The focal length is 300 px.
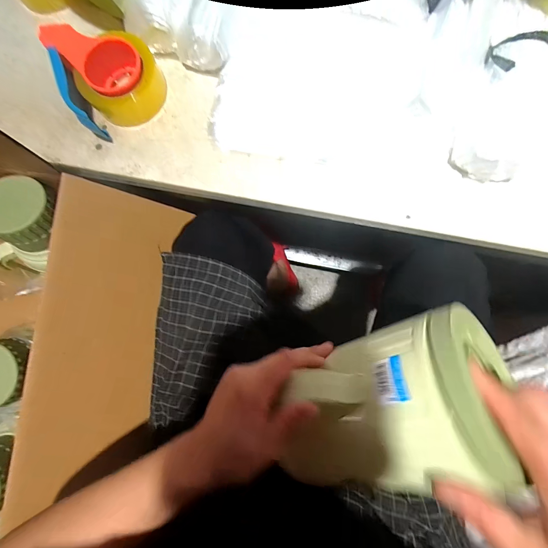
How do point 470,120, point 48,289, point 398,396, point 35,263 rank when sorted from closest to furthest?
point 398,396 → point 48,289 → point 470,120 → point 35,263

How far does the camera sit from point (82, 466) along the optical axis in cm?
41.7

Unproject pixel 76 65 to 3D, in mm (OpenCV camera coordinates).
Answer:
(-267, -282, 412)

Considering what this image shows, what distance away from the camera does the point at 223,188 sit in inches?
17.07

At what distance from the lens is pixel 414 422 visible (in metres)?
0.219

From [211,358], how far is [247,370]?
0.139 m

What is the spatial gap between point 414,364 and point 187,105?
1.510ft

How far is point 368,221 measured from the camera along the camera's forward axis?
1.412ft

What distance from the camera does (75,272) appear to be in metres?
0.395

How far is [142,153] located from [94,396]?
0.356 metres

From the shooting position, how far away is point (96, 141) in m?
0.451

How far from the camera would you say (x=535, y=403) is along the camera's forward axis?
19.6 cm

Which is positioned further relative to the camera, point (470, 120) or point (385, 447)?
point (470, 120)

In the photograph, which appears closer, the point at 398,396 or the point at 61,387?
the point at 398,396

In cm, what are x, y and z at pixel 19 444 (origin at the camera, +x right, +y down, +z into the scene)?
(-30.4, 20.3, 36.3)

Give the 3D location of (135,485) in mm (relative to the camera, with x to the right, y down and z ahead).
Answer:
(-122, 185, 267)

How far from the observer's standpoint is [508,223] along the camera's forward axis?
42.6 cm

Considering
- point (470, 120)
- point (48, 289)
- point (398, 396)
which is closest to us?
point (398, 396)

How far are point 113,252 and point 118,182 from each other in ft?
0.334

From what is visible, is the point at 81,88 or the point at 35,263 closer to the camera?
the point at 81,88

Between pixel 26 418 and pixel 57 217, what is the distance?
248 mm

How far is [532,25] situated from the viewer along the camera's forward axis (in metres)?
0.381

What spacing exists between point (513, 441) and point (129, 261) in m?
0.486
